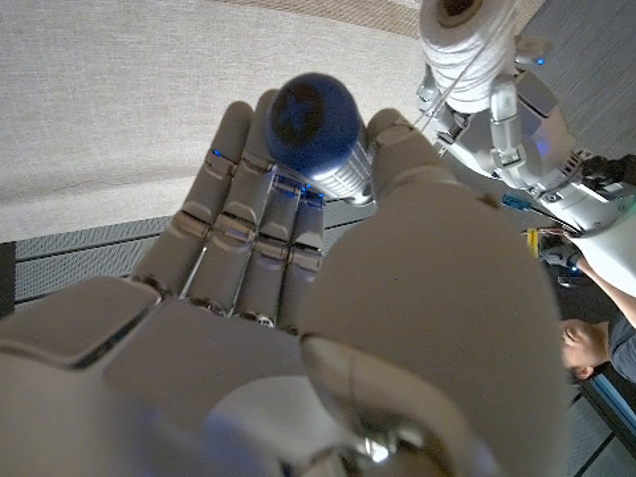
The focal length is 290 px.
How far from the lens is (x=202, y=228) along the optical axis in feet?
0.331

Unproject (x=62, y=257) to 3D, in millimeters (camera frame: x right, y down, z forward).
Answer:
(-1124, 77, 1149)

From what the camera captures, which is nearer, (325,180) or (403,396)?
(403,396)

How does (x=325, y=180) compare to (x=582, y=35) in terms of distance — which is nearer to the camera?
(x=325, y=180)

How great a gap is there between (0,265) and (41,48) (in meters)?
1.147

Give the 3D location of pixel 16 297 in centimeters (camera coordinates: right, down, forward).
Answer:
(-118.0, 21.3, 99.3)

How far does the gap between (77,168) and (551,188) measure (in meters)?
0.711

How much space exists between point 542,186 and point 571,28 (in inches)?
77.43

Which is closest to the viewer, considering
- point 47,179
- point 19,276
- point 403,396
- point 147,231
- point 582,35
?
point 403,396

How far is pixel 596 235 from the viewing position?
32.1 centimetres

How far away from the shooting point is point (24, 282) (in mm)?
1029

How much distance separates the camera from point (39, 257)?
1106 mm

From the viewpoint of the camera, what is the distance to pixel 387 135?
10.7 centimetres

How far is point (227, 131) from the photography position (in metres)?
0.115

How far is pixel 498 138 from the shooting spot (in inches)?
10.33

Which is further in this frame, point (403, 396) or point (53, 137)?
point (53, 137)

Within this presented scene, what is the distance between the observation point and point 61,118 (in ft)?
1.427

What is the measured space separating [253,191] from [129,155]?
22.45 inches

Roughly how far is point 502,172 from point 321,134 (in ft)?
0.825

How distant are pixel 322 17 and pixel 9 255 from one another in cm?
143.3

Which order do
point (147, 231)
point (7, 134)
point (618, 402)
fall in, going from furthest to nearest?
point (618, 402)
point (147, 231)
point (7, 134)

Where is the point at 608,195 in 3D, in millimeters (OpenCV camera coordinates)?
(253, -35, 299)

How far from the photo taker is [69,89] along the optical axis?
416 mm
